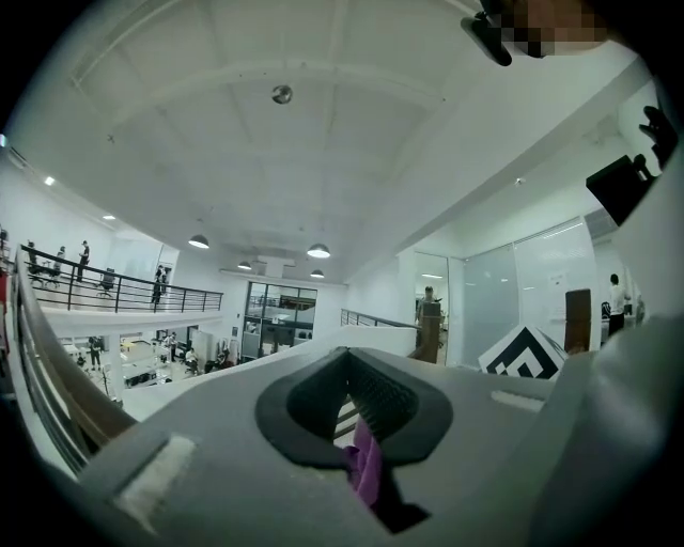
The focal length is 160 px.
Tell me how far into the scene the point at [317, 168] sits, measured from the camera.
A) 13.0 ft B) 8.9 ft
B) 8.9 ft
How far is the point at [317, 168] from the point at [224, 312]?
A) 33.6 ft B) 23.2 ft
B) 23.2 ft
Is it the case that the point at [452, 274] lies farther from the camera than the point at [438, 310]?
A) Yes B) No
A) Yes
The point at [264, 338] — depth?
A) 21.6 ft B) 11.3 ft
A) 21.6 ft
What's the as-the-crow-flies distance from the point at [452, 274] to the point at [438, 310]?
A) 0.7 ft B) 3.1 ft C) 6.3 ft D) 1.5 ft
C) 6.3 ft
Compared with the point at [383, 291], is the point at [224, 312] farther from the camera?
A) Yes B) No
A) Yes
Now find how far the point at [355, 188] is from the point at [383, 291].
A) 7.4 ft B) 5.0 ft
A) 7.4 ft
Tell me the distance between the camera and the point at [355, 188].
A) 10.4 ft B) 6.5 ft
A) 10.4 ft
